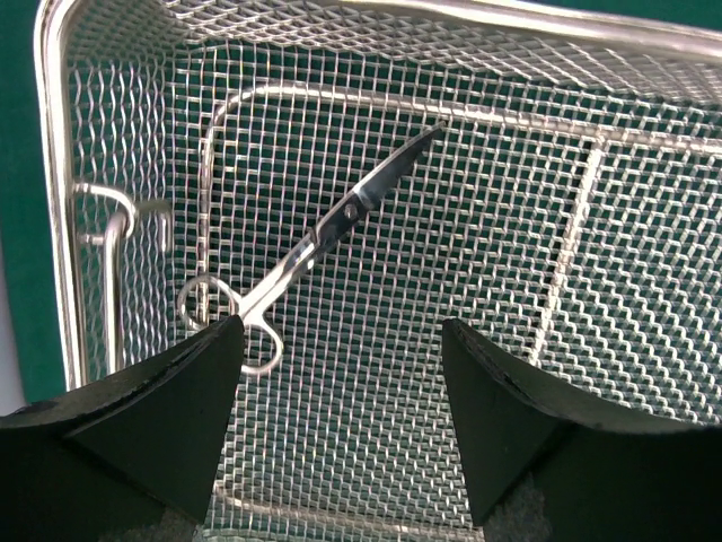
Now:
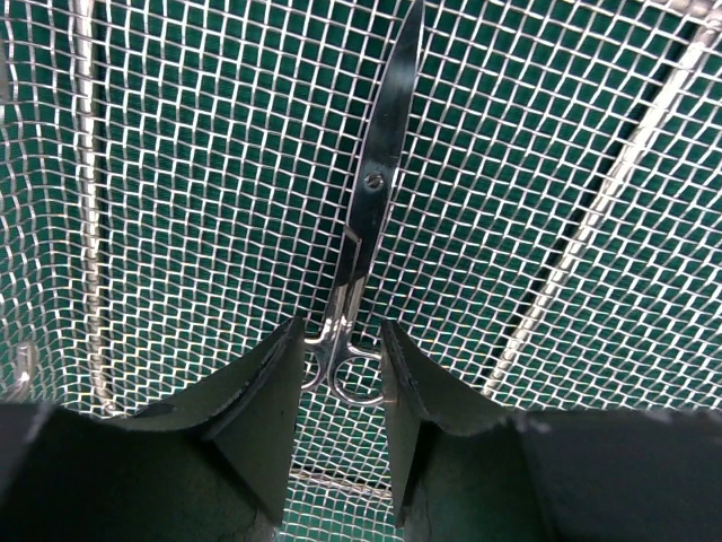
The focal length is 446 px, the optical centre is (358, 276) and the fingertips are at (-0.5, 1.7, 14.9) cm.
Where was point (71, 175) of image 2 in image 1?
[191, 272]
